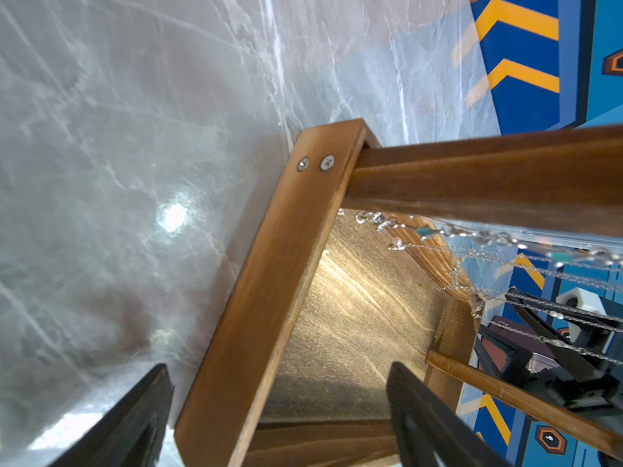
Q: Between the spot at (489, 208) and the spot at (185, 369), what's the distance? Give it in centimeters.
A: Approximately 12.4 cm
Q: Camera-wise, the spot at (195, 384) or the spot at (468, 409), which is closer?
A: The spot at (195, 384)
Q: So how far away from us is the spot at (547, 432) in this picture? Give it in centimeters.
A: Approximately 59.8 cm
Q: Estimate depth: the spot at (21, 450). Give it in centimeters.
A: Approximately 7.2 cm
